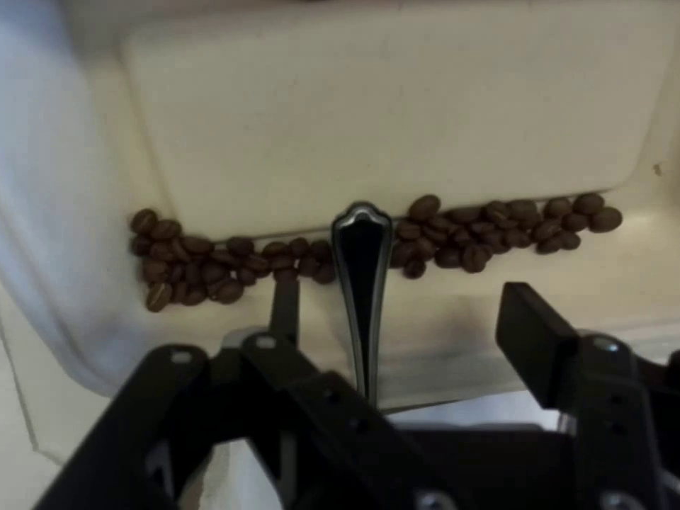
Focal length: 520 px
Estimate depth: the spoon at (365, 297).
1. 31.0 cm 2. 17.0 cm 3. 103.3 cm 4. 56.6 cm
2
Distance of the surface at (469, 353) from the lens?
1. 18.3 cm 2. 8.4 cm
1
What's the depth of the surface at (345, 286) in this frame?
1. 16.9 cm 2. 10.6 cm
1
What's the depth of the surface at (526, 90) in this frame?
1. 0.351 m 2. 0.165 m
2
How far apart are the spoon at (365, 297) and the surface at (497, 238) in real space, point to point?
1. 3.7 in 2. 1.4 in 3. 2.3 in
3
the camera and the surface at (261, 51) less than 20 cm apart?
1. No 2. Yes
2
